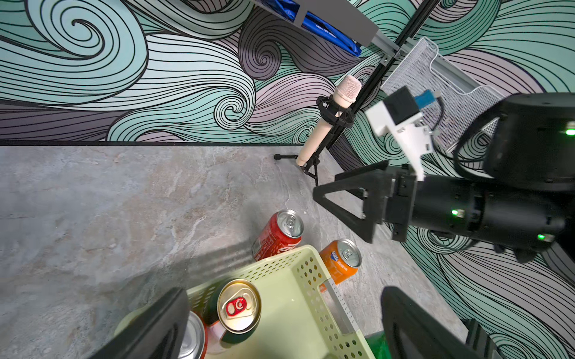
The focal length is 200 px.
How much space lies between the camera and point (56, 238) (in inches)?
11.31

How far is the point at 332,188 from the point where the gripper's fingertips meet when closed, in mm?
160

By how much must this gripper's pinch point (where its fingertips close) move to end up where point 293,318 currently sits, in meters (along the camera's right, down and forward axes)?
(0.016, 0.177, 0.265)

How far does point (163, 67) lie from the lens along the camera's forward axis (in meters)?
0.40

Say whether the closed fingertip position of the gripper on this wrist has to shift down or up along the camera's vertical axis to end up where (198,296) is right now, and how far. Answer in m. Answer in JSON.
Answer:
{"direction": "down", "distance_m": 0.087}

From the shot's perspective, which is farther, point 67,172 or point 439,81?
point 439,81

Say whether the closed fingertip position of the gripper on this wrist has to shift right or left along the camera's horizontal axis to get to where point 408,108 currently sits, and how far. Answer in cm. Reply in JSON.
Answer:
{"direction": "right", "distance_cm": 13.3}

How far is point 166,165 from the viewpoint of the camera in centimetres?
44.4

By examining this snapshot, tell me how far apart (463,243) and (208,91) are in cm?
82.5

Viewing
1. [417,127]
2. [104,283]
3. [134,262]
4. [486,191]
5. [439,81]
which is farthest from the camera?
[439,81]

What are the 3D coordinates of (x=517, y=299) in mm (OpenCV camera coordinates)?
(620, 287, 531)

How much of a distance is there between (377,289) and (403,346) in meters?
0.49

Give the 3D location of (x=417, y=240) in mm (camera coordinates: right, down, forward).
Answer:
(460, 185, 694)

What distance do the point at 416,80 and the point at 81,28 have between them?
744 mm

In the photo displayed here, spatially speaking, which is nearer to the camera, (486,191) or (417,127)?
(486,191)

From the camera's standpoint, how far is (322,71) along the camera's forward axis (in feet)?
2.01

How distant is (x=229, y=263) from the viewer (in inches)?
14.78

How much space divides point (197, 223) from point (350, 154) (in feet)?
2.15

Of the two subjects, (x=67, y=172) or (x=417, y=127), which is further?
(x=67, y=172)

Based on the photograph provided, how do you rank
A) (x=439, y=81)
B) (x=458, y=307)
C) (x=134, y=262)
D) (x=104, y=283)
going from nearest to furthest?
(x=104, y=283), (x=134, y=262), (x=439, y=81), (x=458, y=307)

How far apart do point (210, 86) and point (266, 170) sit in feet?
0.81

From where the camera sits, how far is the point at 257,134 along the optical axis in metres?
0.66

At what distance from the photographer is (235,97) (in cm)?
53.1

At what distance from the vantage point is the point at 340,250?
0.36 meters

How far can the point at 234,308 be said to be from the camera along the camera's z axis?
0.23 metres

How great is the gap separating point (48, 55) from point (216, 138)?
12.91 inches

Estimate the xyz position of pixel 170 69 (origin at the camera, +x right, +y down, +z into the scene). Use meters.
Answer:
(-0.231, -0.217, 0.411)
